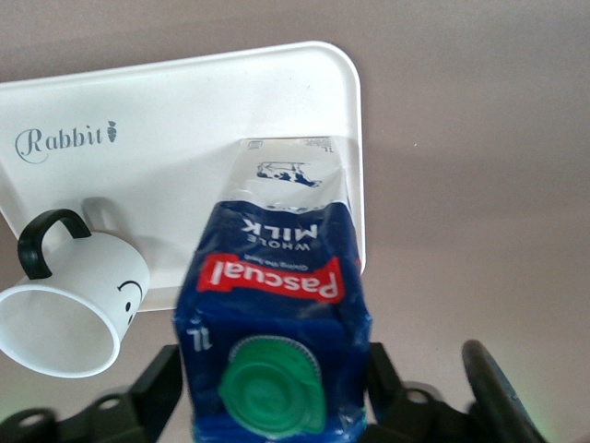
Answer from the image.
Quick one: is the tray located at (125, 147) leftward of the tool tip?
Options: No | Yes
Yes
Measure the sideways offset of the white cup from the jaws.
Options: right by 18.6 centimeters | left by 18.6 centimeters
left by 18.6 centimeters
how far to the green cap from the fingertips
Options: 4.5 centimeters | 3.2 centimeters | 2.3 centimeters | 1.6 centimeters
4.5 centimeters
Quick one: in the hand's frame, is the tray up or down from the tool line, and how far?
Options: up by 10.6 centimeters | down by 10.6 centimeters
up by 10.6 centimeters
